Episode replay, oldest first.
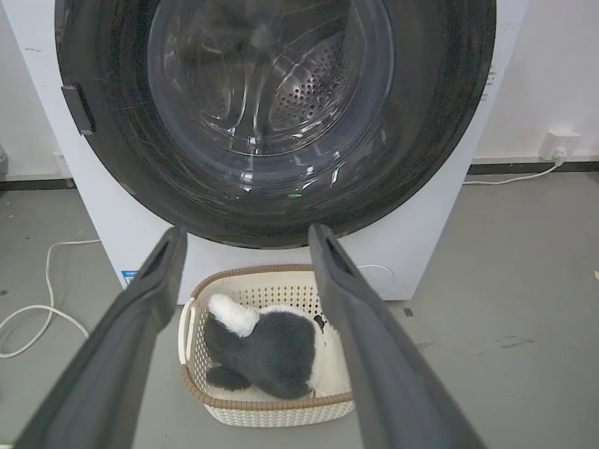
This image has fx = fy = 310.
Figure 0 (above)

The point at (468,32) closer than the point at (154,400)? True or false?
True.
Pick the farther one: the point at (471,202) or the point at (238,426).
The point at (471,202).
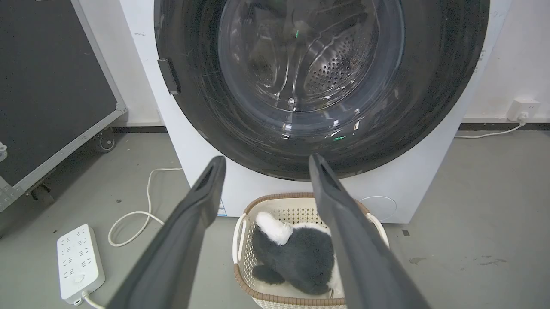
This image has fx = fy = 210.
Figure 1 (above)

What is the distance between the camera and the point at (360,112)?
399 millimetres.
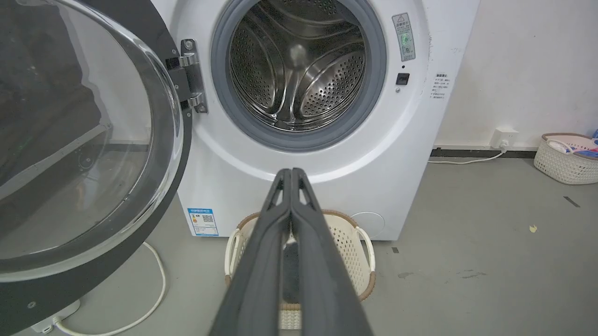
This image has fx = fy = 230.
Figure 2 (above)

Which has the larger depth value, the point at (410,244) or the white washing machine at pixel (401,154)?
The point at (410,244).
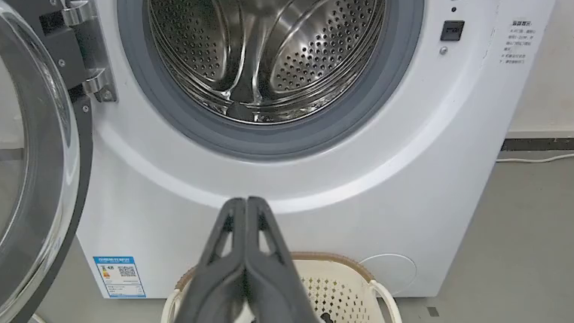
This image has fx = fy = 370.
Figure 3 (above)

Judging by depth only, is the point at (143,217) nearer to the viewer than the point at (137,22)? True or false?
False.
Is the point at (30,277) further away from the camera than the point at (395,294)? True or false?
False.
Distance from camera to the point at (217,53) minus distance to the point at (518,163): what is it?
-318 millimetres.
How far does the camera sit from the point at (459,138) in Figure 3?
480 millimetres.
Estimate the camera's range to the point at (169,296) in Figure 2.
545 millimetres.
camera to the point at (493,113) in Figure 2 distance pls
991 millimetres.
